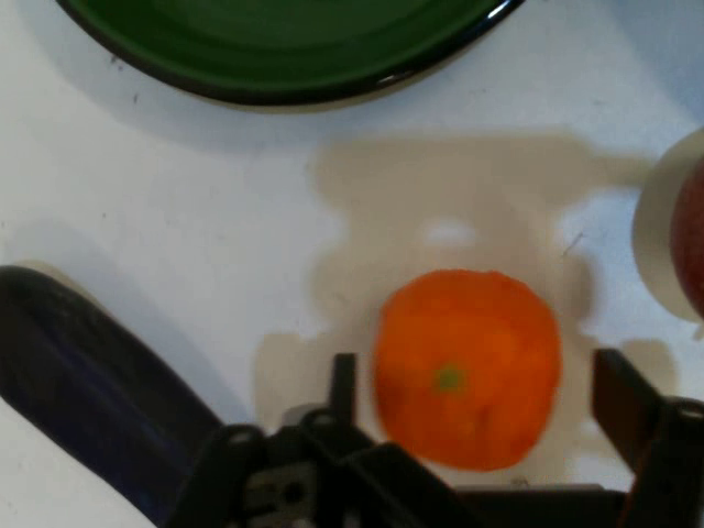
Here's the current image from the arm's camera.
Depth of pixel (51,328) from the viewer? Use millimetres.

roughly 249 mm

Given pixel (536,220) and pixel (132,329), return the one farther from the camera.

pixel (132,329)

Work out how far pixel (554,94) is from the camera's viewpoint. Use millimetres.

roughly 229 mm

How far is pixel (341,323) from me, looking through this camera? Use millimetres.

roughly 254 mm

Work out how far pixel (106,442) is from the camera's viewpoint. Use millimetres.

roughly 244 mm

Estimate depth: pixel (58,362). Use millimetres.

roughly 246 mm

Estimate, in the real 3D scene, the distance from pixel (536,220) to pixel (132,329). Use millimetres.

roughly 166 mm

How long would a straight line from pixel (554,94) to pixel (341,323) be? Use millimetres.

roughly 112 mm

